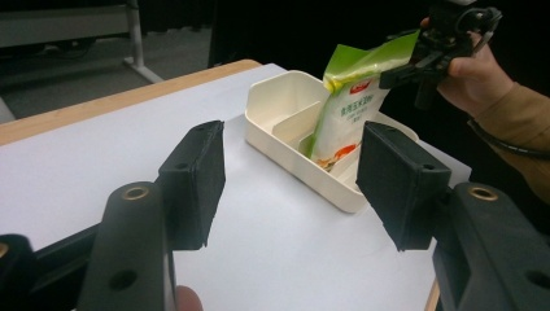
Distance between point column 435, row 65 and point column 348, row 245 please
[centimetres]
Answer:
24.8
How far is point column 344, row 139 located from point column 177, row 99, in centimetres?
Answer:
31.7
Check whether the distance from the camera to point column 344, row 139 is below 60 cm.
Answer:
Yes.
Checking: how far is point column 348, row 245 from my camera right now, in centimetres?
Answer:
34.9
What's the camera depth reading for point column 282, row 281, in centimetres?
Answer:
29.8
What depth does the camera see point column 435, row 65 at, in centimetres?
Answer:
34.5
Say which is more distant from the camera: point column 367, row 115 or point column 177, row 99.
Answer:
point column 177, row 99
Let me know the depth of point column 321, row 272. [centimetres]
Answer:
31.4
